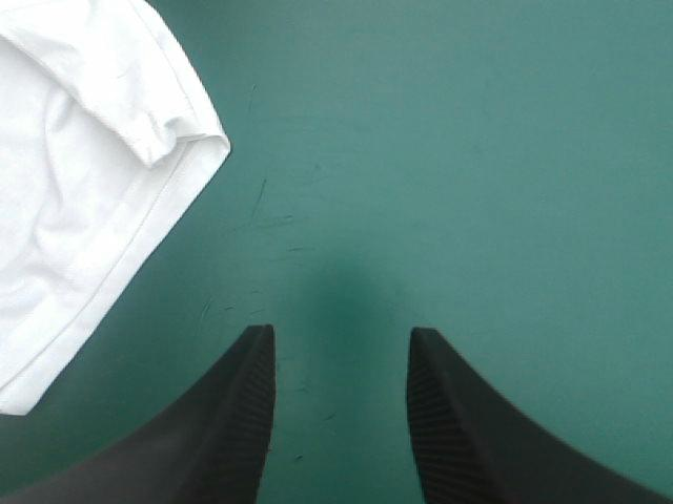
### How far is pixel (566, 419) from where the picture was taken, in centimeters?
Estimated at 31.6 cm.

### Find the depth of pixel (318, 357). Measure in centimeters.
32.5 cm from the camera.

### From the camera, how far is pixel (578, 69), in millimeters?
Approximately 338 mm.

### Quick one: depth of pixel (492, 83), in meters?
Approximately 0.339 m.

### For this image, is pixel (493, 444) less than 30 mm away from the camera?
no

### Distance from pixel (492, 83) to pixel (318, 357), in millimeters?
It comes to 209 mm.

